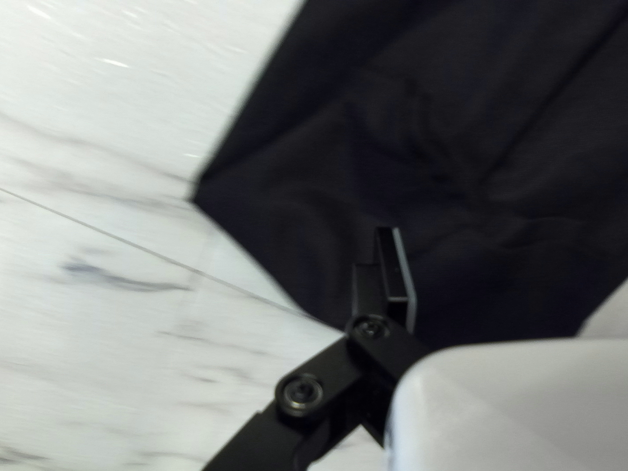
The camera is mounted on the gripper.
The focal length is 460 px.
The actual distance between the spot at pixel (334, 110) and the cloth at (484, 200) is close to 9 centimetres.
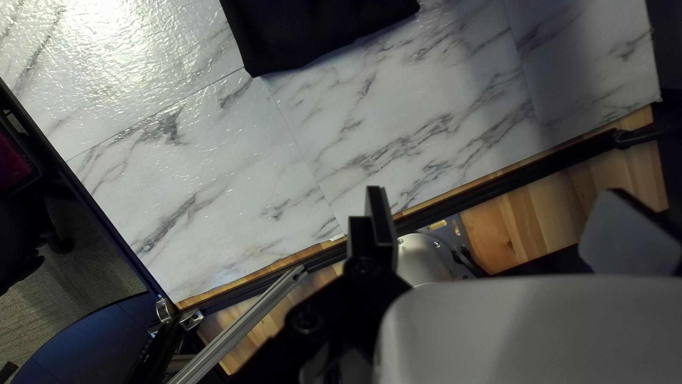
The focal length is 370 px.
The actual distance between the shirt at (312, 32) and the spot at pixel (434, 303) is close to 43 centimetres.
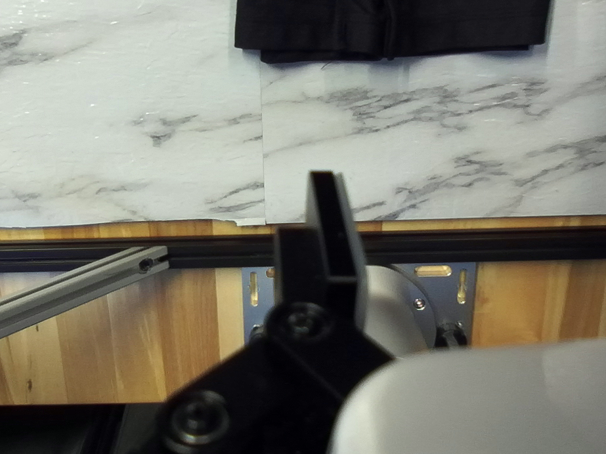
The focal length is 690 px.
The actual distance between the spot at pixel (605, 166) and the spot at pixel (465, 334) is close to 17 centimetres.
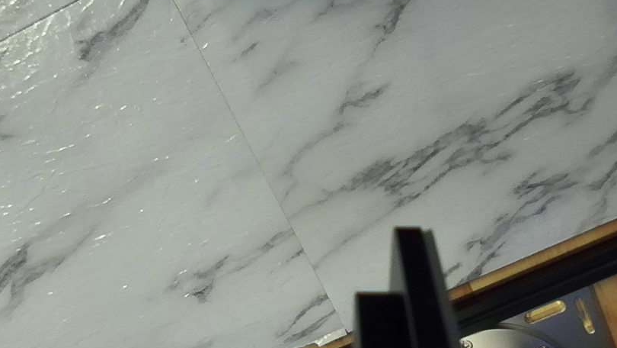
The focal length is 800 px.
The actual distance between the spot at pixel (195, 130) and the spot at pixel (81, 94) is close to 7 centimetres.
